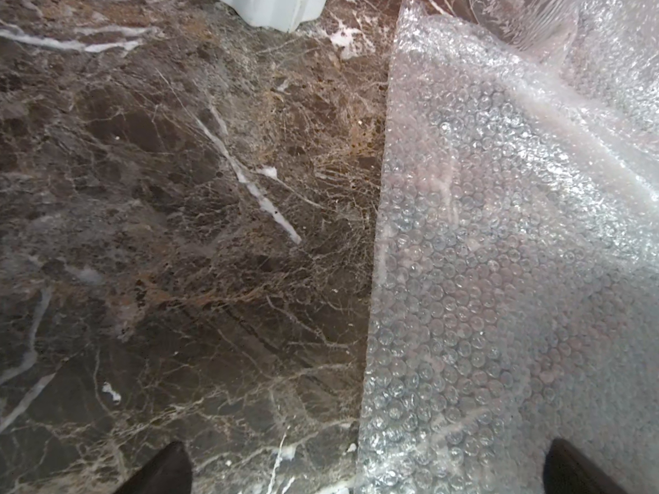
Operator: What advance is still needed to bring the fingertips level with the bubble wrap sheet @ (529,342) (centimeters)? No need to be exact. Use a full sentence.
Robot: Measured along the approach axis, the fingertips are short of the bubble wrap sheet @ (529,342) by 15 centimeters.
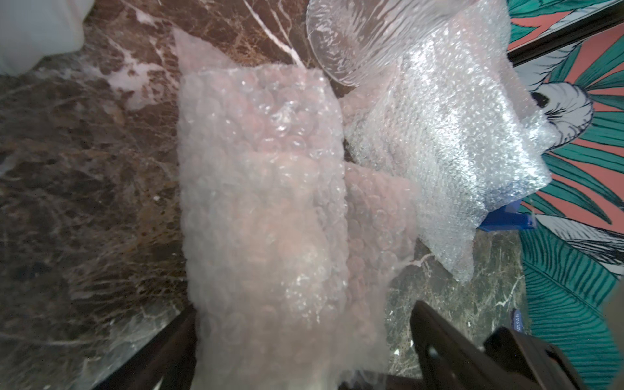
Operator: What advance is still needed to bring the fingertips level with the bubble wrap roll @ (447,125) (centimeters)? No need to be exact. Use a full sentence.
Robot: Measured along the approach axis, the fingertips are short of the bubble wrap roll @ (447,125) by 23 centimeters.
